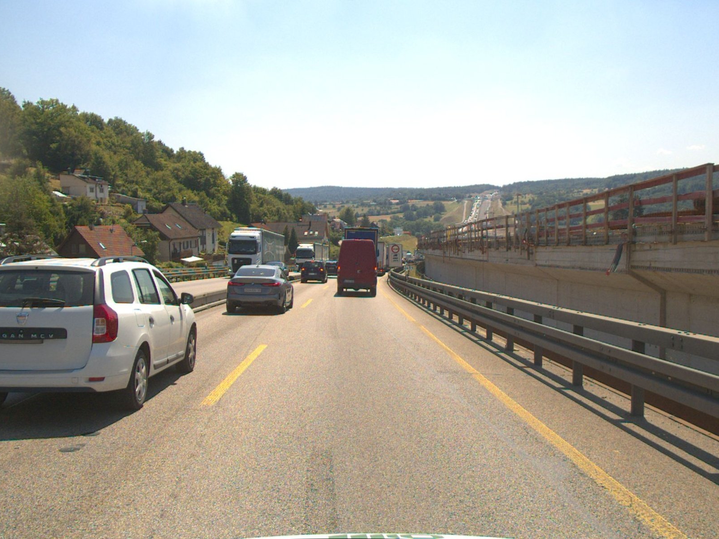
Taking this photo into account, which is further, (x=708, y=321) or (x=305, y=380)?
(x=708, y=321)

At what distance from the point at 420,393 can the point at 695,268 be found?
38.3 ft

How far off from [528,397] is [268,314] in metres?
14.1

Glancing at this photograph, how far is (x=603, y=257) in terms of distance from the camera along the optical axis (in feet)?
77.3

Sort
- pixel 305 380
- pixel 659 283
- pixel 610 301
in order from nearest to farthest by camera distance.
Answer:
pixel 305 380, pixel 659 283, pixel 610 301

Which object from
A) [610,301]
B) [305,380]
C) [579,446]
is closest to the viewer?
[579,446]

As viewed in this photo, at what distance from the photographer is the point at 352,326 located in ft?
59.8

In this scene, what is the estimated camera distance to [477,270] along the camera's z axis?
167 ft

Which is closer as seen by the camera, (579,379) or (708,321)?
(579,379)

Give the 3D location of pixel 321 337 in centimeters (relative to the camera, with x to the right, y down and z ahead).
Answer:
(-81, 137, 1547)

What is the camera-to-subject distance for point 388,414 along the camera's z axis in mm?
7604

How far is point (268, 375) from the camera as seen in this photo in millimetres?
10001

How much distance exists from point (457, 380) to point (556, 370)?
205cm

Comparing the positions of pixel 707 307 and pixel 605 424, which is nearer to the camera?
pixel 605 424

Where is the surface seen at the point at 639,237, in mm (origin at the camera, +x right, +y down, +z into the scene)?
(8005, -860, 20885)

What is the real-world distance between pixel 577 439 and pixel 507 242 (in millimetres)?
29845

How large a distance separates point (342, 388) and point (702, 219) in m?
11.9

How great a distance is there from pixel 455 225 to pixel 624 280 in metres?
30.5

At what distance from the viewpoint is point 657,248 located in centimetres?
1976

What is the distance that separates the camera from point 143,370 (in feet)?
24.6

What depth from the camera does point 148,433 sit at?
646cm

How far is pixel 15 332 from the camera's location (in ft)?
19.9

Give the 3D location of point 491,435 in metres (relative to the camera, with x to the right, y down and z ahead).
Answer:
(1.22, 1.46, 6.72)
